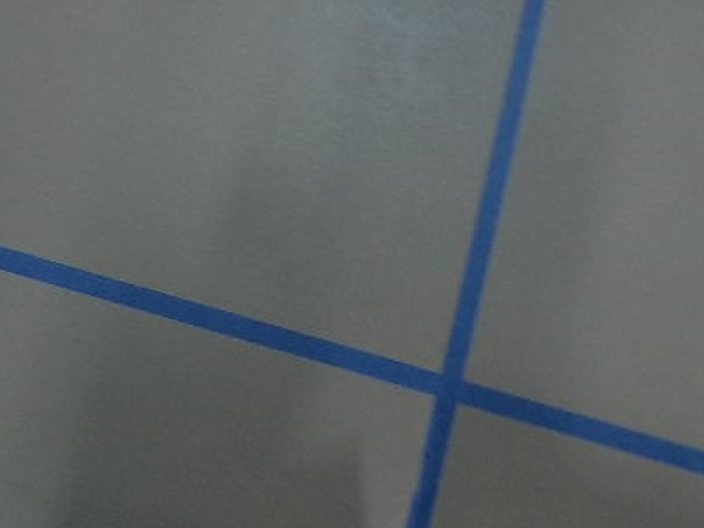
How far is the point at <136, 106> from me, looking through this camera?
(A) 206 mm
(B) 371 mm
(B)
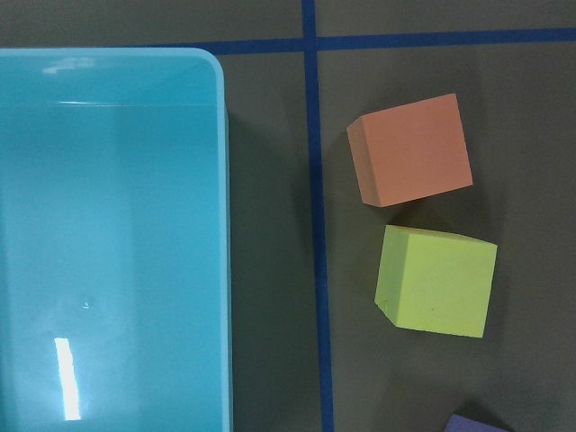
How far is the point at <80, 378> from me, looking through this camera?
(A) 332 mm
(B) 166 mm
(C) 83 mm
(A)
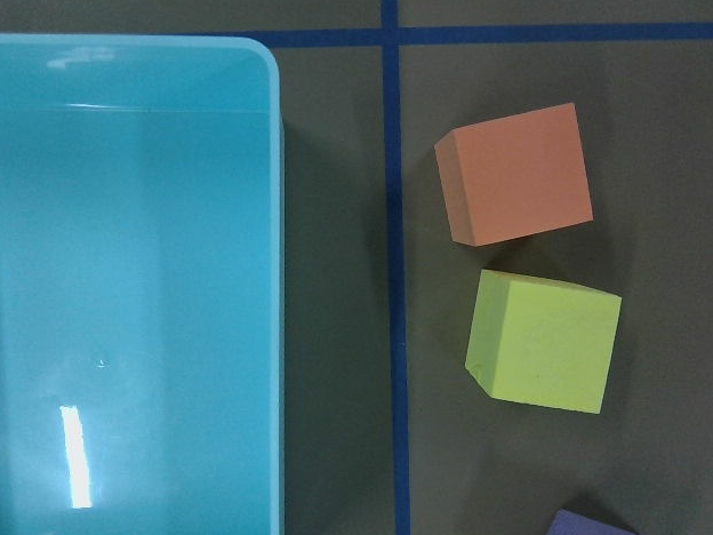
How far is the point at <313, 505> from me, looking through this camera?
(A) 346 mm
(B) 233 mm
(A)
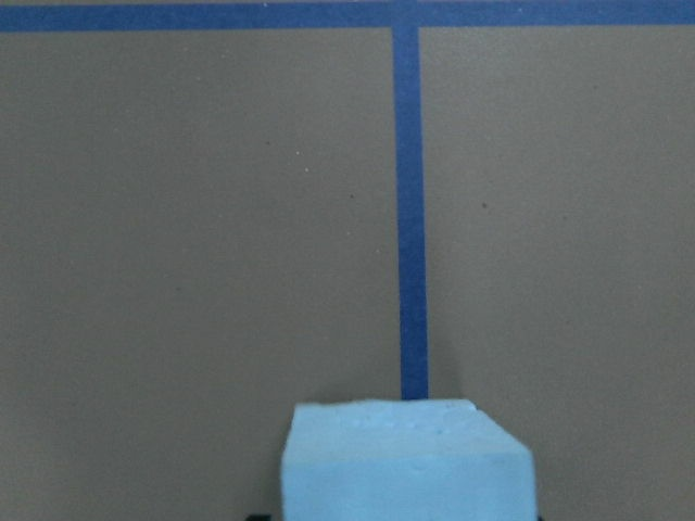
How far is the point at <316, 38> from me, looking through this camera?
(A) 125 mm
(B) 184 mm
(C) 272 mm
(B)
